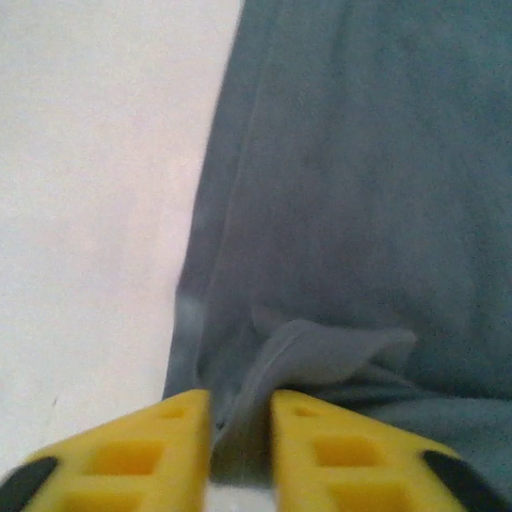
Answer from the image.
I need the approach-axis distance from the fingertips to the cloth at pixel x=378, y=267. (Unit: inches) 1.8 in
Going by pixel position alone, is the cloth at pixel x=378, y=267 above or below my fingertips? above
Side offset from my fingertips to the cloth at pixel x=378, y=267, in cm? 4.3 cm to the right
